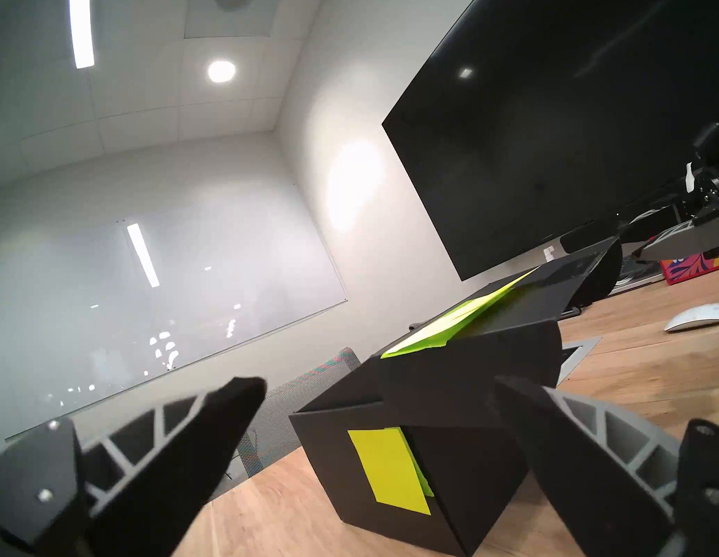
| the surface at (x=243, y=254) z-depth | 108.2in |
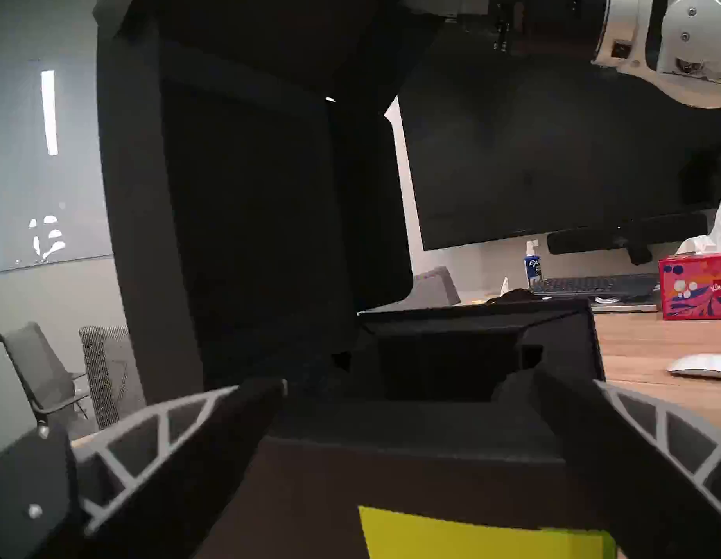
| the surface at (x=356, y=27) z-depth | 12.6in |
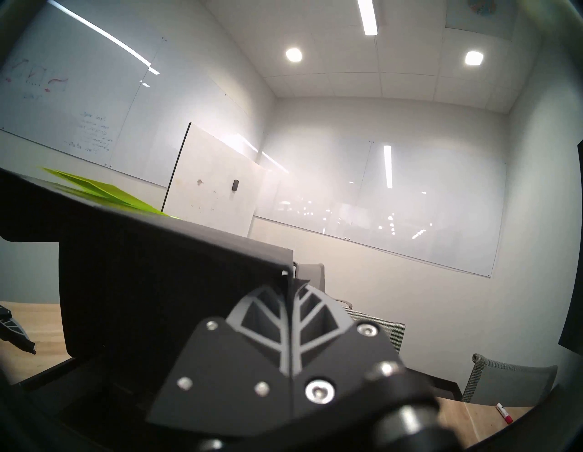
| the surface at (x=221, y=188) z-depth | 89.2in |
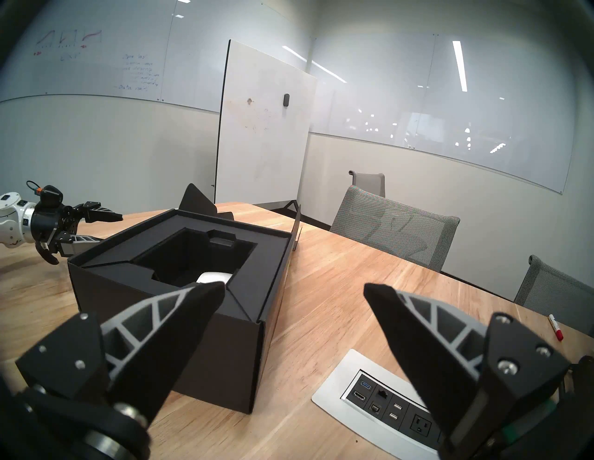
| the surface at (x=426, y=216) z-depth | 31.0in |
